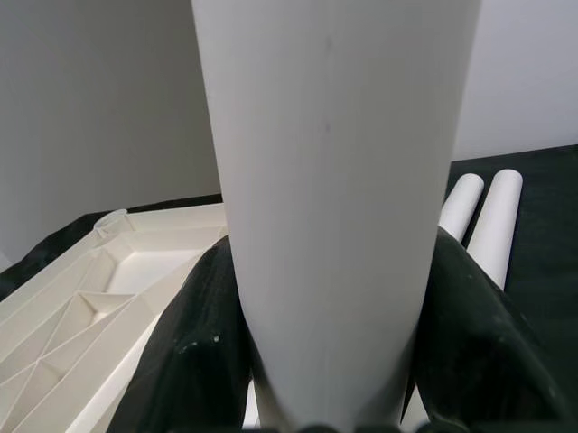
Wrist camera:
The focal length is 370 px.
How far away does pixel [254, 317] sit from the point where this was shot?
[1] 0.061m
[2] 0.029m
[1] 0.061m

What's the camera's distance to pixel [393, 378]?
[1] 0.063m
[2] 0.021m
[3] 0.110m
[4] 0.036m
[1] 0.063m

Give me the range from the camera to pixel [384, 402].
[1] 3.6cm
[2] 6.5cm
[2] 6.5cm

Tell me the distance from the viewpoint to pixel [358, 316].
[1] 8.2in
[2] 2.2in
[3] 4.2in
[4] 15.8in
[2] 2.2in

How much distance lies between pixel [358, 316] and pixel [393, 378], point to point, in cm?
1.8cm

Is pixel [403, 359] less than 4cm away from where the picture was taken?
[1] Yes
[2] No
[2] No

